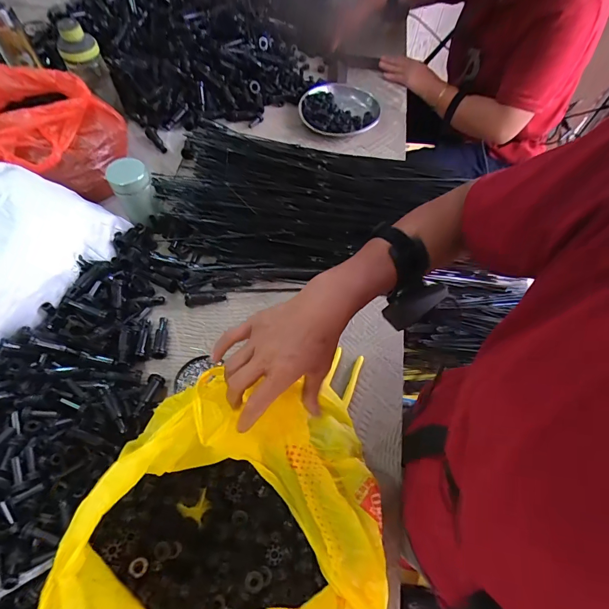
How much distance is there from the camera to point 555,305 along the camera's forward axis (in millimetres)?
242

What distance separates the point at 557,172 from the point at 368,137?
2.118 ft

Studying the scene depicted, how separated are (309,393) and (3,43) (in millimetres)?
972

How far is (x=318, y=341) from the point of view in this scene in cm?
33.0

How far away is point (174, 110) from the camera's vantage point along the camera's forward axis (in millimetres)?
829

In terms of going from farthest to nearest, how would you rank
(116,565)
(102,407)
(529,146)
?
(529,146)
(102,407)
(116,565)

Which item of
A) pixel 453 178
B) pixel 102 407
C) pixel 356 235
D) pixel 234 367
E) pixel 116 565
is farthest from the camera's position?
pixel 453 178

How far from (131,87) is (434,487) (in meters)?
0.964

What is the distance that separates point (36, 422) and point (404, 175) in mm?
729

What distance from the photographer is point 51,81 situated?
674mm

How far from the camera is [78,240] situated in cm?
57.2

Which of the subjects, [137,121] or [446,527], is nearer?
[446,527]

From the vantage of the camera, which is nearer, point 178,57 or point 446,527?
point 446,527

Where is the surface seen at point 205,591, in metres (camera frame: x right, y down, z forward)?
(-0.107, 0.310, 0.395)

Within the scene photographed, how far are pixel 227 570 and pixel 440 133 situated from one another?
1140 millimetres

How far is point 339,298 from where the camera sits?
335 mm

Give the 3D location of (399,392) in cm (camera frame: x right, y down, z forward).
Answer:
(14.2, 13.2, 54.6)

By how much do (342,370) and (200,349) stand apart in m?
0.225

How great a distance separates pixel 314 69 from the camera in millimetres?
1029

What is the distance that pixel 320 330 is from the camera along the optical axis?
0.330 metres

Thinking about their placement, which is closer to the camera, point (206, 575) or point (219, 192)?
point (206, 575)

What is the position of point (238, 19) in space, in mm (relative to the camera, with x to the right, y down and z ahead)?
(-170, -736, 942)

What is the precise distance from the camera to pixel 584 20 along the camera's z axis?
0.751 meters
